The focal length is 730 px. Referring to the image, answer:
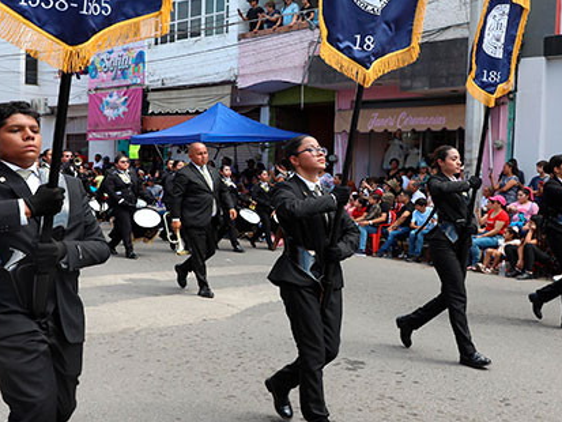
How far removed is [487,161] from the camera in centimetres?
1725

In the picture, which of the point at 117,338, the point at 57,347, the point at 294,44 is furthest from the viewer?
the point at 294,44

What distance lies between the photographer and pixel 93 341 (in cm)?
644

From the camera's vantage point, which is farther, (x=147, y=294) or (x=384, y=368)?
(x=147, y=294)

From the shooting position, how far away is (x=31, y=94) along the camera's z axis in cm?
3461

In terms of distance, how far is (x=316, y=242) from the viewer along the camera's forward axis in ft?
14.1

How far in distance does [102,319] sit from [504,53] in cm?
482

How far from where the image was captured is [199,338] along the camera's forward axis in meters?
6.64

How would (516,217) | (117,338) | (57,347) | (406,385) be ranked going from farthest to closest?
(516,217) > (117,338) > (406,385) > (57,347)

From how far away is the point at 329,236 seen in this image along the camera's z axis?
4.40 meters

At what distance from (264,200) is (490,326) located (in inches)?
312

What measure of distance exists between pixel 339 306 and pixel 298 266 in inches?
14.8

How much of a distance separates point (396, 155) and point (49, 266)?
17312 mm

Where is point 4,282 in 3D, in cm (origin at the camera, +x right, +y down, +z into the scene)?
(-111, 29, 306)

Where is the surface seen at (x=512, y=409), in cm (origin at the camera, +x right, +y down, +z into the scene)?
(153, 131, 481)

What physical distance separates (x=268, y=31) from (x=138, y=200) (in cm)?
1042

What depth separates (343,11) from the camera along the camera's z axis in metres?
4.93

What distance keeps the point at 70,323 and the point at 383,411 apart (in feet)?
7.66

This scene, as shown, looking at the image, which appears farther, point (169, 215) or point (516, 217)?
point (516, 217)

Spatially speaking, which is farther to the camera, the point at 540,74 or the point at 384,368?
the point at 540,74

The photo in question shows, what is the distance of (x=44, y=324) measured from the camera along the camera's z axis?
310 centimetres

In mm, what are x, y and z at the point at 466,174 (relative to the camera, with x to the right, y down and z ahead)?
(3579, -695, 13941)

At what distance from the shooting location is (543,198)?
744 cm
